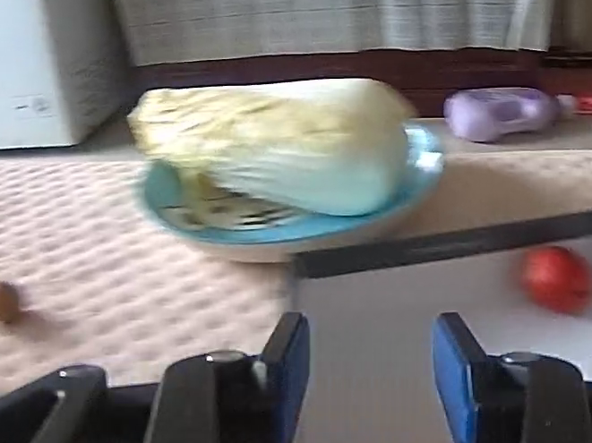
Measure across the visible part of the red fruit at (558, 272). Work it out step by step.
Actual size ≈ 3.3 cm
Opposite edges: (546, 311), (567, 248)
Size in pixels = √((567 - 546)² + (311 - 248)²) = 66 px
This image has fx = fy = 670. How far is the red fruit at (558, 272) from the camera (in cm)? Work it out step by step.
Depth = focal length × actual size / size in pixels = 670 × 3.3 / 66 = 33.5 cm
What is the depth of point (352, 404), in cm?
27.7
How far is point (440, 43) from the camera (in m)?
1.717
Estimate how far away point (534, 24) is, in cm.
163.5
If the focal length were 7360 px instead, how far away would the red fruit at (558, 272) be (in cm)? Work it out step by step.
Depth = focal length × actual size / size in pixels = 7360 × 3.3 / 66 = 368.0 cm
